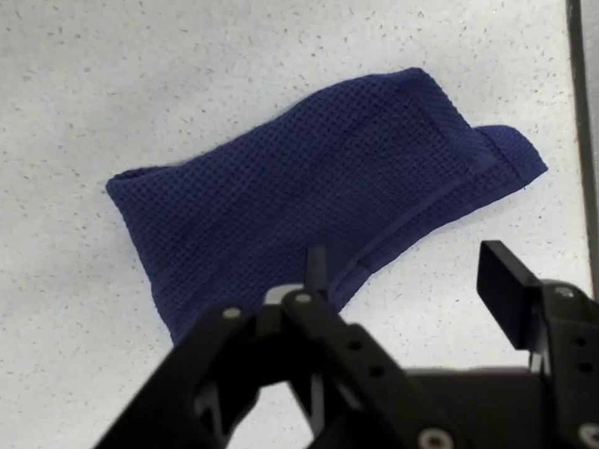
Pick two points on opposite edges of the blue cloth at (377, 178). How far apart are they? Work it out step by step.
Physical size ≈ 23.8 cm
Edges: (148, 275), (504, 126)
Apparent size = √((504 − 148)² + (275 − 126)²) = 386 px
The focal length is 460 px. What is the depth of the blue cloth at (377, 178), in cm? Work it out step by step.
Distance = focal length × physical size / apparent size = 460 × 23.8 / 386 = 28.4 cm
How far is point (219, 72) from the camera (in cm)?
25.0
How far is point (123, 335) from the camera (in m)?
0.34
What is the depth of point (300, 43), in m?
0.25
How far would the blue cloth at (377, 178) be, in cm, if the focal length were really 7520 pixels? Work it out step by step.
Distance = focal length × physical size / apparent size = 7520 × 23.8 / 386 = 463.7 cm
